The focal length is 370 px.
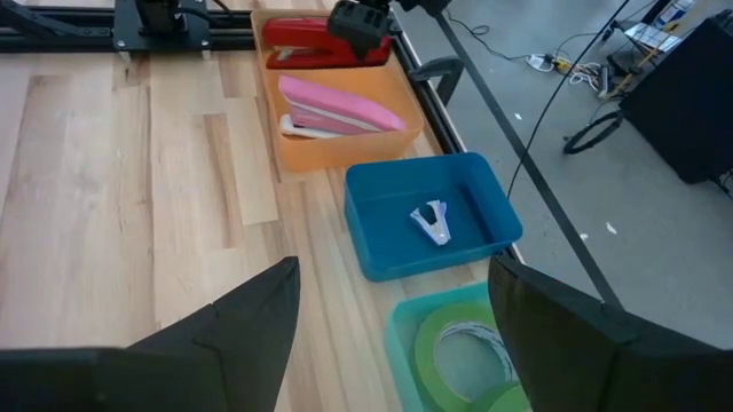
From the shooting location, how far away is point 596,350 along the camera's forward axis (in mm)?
64

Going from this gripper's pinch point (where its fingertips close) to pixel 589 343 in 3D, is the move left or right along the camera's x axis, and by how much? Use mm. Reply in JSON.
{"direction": "right", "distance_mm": 30}

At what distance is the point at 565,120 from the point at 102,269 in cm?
222.1

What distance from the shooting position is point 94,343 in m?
0.34

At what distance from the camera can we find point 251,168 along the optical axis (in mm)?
470

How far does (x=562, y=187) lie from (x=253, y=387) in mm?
1938

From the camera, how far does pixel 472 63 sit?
2.16 meters

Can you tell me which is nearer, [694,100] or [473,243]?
[473,243]

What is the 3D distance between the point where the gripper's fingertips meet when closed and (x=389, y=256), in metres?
0.34

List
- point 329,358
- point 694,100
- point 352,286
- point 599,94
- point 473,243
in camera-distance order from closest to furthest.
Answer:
point 329,358 < point 352,286 < point 473,243 < point 694,100 < point 599,94

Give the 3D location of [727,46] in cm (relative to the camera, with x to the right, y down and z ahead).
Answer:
(163.2, -72.7, 165.5)

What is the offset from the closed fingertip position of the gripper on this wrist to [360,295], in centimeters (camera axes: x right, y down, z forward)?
(-1.4, 7.8, 30.4)

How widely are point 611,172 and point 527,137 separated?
1.492ft

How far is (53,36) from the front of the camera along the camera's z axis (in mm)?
488

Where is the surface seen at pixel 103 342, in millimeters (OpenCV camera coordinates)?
(-239, 124, 339)

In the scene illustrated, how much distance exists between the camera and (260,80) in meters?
0.55

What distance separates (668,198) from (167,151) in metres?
2.25

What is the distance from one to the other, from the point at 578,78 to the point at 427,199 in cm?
232.9

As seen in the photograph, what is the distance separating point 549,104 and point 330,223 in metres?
2.02

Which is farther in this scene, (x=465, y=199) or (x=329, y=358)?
(x=465, y=199)

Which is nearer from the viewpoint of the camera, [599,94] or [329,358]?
[329,358]

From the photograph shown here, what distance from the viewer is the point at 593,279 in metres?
1.50

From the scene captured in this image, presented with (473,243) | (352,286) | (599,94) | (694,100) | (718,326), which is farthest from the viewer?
(599,94)

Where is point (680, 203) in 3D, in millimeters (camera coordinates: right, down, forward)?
(1593, -28, 1843)

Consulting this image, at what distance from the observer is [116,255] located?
0.38 metres

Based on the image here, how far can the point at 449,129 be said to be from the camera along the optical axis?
56.0 cm

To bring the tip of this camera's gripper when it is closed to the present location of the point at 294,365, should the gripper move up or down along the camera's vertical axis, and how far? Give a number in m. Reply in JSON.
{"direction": "down", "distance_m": 0.135}
